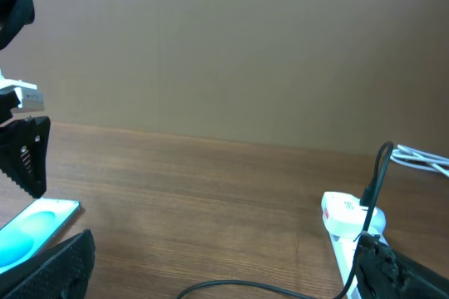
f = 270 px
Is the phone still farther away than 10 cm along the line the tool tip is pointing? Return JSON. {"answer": true}
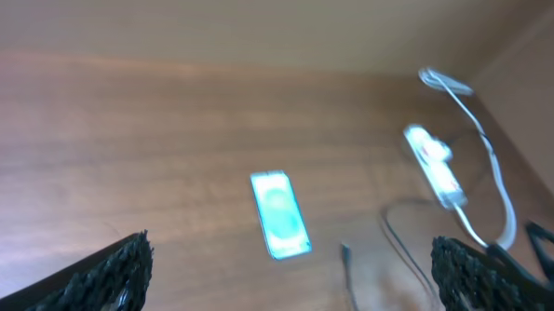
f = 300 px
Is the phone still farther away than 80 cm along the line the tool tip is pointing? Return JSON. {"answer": false}
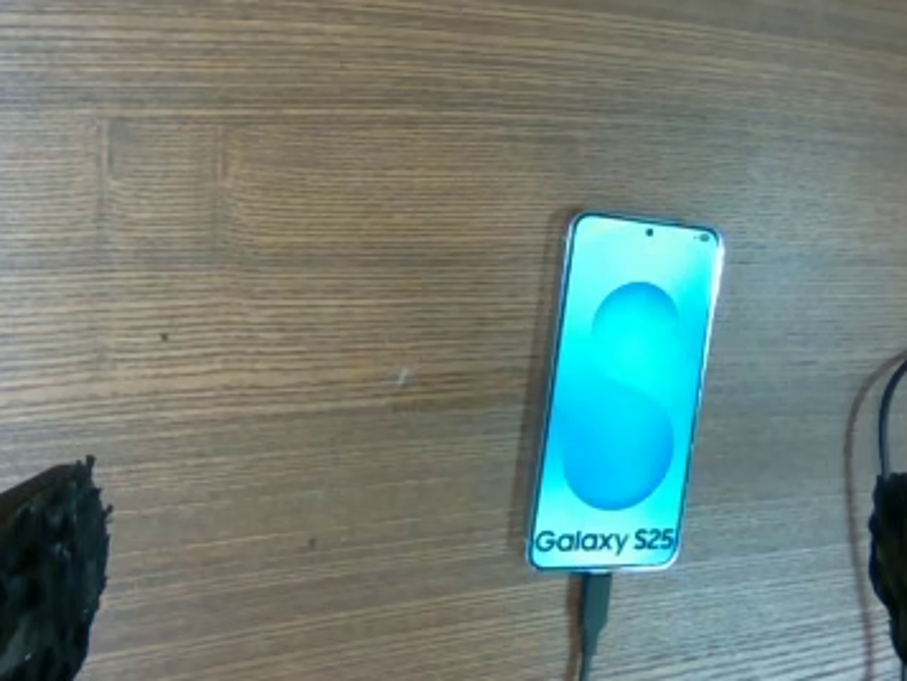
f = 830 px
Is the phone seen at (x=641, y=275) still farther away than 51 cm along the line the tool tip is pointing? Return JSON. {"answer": false}
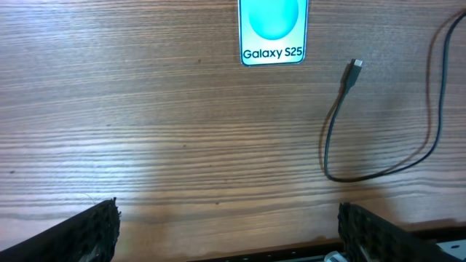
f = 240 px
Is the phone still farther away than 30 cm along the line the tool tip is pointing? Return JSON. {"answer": false}
